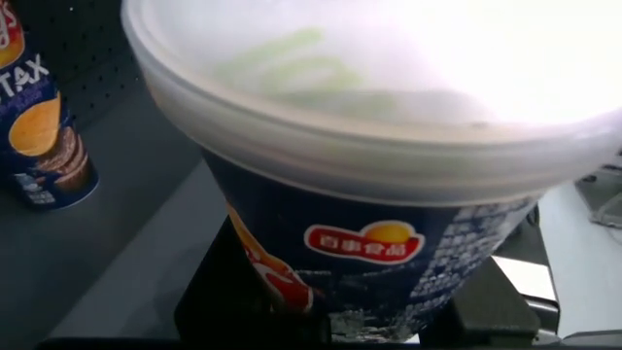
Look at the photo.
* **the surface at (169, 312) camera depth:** 0.238 m
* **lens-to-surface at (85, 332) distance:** 0.219 m
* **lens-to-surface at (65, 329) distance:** 0.218 m
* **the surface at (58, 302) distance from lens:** 0.229 m
